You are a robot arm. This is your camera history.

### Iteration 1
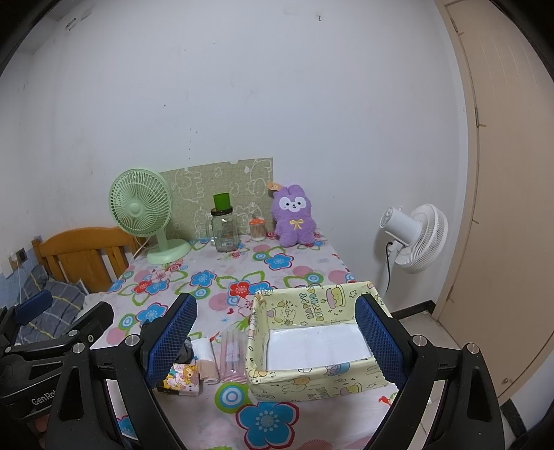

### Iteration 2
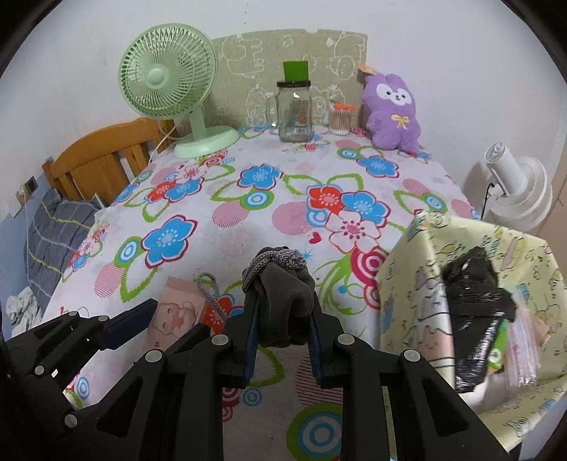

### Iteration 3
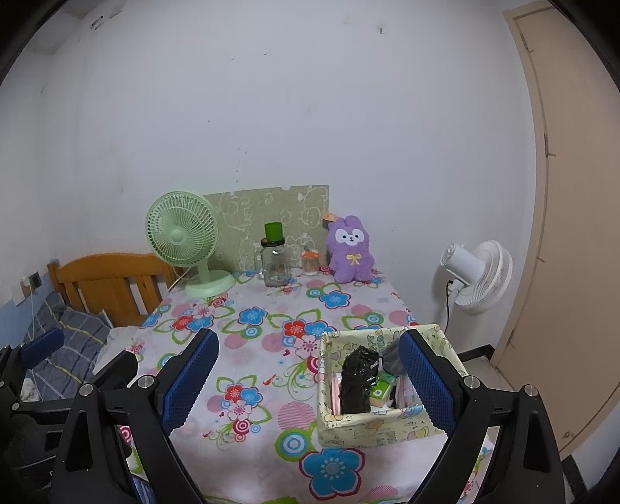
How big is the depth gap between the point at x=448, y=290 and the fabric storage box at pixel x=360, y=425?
54.2 centimeters
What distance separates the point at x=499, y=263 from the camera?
59.8 centimeters
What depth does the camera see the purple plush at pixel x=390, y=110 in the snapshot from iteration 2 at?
36.9 centimeters
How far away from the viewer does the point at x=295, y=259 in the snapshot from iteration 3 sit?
83.8 centimeters
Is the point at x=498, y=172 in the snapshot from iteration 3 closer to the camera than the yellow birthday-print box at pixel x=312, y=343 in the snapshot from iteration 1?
no
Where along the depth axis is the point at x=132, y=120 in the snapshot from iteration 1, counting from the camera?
59.4 centimeters
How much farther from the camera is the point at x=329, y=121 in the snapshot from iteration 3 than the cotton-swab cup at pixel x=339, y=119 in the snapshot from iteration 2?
22.2 centimeters
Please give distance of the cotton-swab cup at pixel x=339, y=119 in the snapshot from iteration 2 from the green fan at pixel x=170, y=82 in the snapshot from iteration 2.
37.7 centimeters
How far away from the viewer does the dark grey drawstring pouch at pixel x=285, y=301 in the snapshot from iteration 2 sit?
9.9 centimeters
